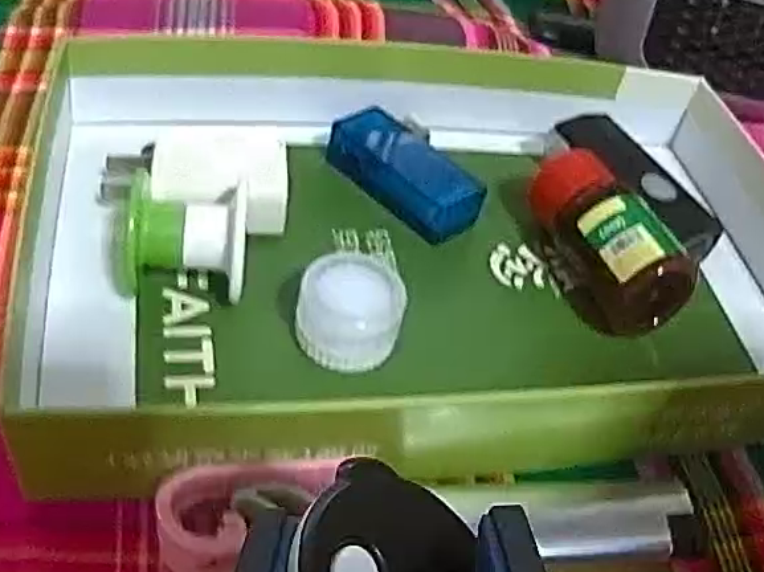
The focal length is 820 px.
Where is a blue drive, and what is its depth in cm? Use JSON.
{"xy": [379, 152], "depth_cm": 25.1}
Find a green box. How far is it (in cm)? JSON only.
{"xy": [77, 434], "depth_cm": 15.4}
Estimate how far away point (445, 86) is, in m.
0.278
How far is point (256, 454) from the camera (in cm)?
16.8
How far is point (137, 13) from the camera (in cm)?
31.0
